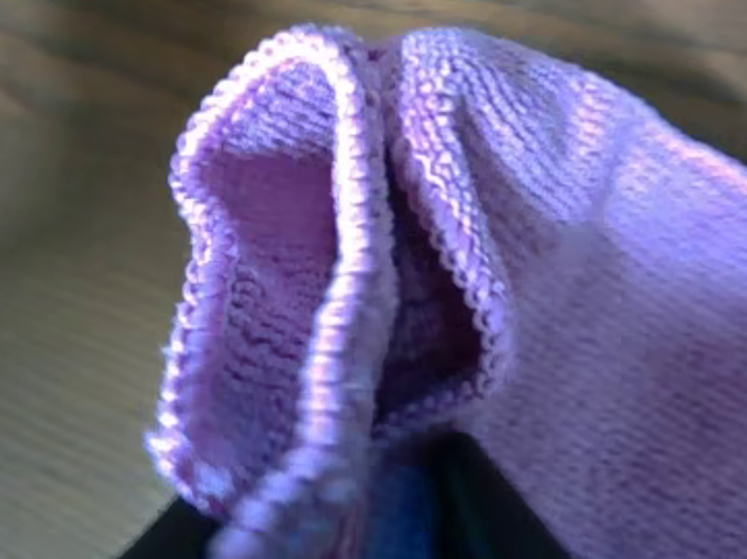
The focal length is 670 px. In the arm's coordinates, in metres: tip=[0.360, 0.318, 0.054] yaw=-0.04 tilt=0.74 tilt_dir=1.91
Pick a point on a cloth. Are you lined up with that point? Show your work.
Cloth: pixel (698, 384)
Going straight down, the gripper lands at: (348, 485)
Offset right in the picture ≈ 0.053 m
Offset up in the picture ≈ 0.016 m
Picture right, in the arm's axes = (cos(yaw), sin(yaw)) = (cos(-0.04), sin(-0.04)) = (0.999, -0.040)
Picture up, in the arm's axes = (-sin(yaw), cos(yaw)) = (0.040, 0.999)
Move = offset right × picture right + offset up × picture up = 0.053 × (0.999, -0.040) + 0.016 × (0.040, 0.999) = (0.054, 0.014) m
Target = tip + move = (0.360, 0.318) + (0.054, 0.014) = (0.414, 0.332) m
Distance to move = √(0.054² + 0.014²) = 0.056 m
Lined up (within 0.02 m)? 0.056 ≥ 0.02, so no
